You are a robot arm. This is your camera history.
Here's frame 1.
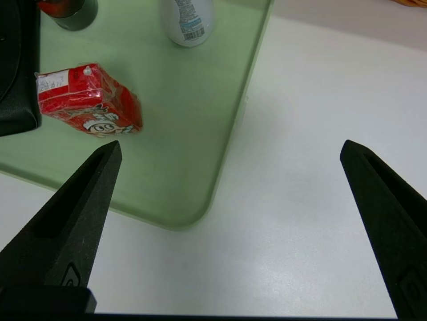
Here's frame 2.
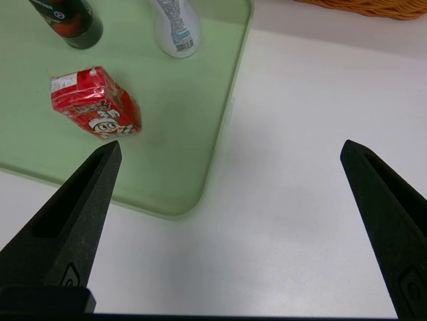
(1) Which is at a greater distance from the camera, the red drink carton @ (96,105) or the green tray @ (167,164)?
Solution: The green tray.
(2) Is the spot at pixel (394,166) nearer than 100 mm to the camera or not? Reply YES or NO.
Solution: NO.
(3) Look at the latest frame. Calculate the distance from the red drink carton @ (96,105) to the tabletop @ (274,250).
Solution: 212 mm.
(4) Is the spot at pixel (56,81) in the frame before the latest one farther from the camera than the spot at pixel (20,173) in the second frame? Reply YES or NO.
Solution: NO.
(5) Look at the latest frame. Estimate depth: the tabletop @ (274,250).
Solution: 284 mm.
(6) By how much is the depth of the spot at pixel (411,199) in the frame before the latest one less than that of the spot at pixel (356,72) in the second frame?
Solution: 223 mm.
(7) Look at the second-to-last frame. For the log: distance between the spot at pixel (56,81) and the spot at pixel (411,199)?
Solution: 209 mm.
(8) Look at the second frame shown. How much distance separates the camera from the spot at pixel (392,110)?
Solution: 300 mm.
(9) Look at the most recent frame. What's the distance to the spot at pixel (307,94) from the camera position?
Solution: 309 mm.
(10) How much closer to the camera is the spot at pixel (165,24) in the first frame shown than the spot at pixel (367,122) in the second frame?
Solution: 42 mm.
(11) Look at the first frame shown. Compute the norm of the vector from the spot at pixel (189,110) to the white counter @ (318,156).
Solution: 129 mm.
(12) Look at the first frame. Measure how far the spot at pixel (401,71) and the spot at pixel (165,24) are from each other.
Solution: 222 mm.
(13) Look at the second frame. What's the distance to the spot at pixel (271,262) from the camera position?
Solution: 282 mm.
